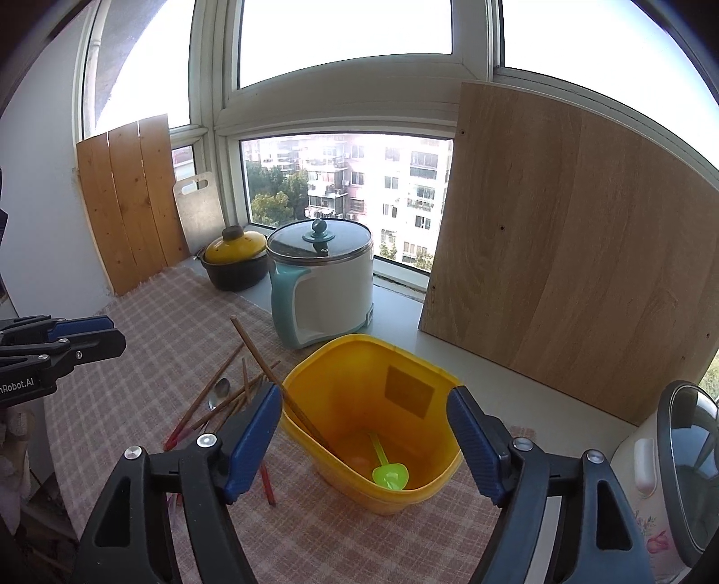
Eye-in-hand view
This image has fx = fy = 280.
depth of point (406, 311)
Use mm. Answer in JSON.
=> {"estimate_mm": 520}
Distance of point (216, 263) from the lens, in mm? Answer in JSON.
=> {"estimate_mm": 512}
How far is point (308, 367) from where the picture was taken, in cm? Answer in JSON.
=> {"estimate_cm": 22.9}
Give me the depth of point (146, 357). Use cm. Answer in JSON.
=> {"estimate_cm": 39.1}
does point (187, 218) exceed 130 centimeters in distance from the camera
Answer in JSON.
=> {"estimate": false}
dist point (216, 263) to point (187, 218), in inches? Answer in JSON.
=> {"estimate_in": 11.8}
